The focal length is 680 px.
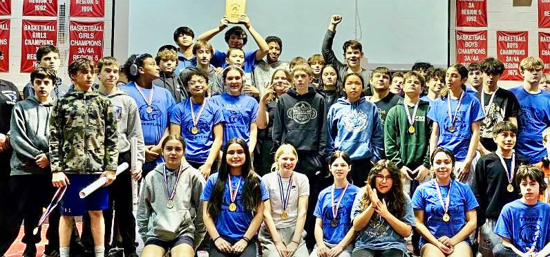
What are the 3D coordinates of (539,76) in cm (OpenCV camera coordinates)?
(245, -48, 607)

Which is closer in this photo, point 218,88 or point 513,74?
point 218,88

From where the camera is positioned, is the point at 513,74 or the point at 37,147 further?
the point at 513,74

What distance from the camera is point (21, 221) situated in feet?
20.8

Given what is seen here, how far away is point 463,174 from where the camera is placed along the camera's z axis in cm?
570

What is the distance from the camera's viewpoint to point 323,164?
6.24m

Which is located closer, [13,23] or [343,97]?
[343,97]

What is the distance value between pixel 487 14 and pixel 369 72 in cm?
272

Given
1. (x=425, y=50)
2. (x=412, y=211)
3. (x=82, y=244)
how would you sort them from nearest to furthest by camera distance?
(x=412, y=211) < (x=82, y=244) < (x=425, y=50)

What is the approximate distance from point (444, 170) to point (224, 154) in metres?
1.91

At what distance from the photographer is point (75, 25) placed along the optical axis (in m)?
12.7

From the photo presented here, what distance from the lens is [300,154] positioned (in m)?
6.25

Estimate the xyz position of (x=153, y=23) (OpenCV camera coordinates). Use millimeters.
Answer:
(-2028, -1779, 11993)

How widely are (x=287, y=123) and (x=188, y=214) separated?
123 centimetres

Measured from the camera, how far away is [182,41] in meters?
8.27

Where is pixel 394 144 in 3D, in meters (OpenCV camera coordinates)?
(1.06, 0.14, 5.96)

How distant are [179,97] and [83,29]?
635cm

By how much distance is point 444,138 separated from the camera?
19.3 feet

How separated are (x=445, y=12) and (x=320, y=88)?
5.63m

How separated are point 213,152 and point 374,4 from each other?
6.62 meters

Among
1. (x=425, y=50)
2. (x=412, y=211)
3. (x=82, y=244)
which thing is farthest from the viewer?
(x=425, y=50)

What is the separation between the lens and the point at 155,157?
20.8 ft

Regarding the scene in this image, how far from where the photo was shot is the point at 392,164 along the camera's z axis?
536 centimetres
